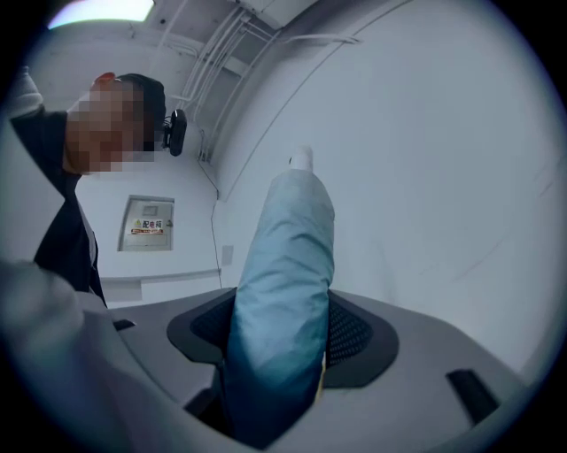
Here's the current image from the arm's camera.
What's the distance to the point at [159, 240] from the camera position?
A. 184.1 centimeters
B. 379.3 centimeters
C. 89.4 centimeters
C
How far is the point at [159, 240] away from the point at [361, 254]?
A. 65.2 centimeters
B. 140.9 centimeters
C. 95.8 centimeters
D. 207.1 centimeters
B
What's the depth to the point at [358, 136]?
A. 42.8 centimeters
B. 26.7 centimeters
A
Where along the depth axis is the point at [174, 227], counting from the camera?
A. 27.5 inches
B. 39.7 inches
B
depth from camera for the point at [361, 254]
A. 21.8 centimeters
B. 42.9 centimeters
B
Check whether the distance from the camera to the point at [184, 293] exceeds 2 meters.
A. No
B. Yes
A
